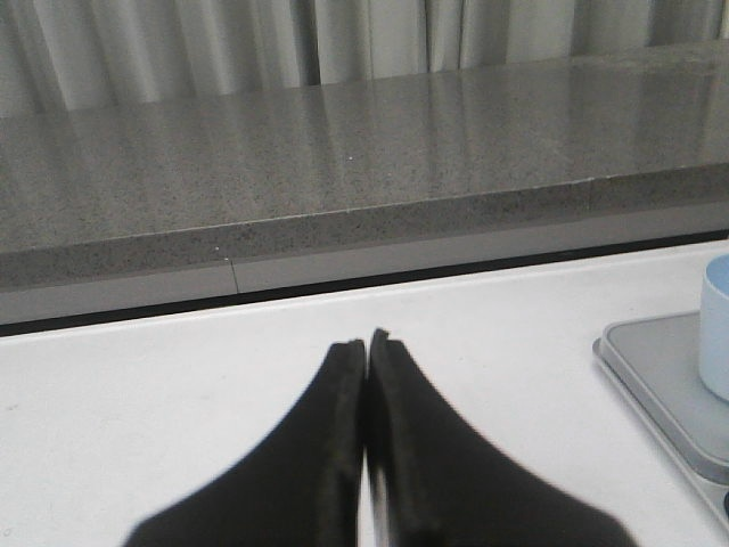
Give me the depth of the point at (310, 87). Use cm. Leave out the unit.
109.1
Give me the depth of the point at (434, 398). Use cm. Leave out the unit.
9.1
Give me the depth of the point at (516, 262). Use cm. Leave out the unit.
60.3
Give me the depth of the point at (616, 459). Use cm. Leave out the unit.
37.6
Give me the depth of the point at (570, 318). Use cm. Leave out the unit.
51.4
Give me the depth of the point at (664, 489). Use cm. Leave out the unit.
35.2
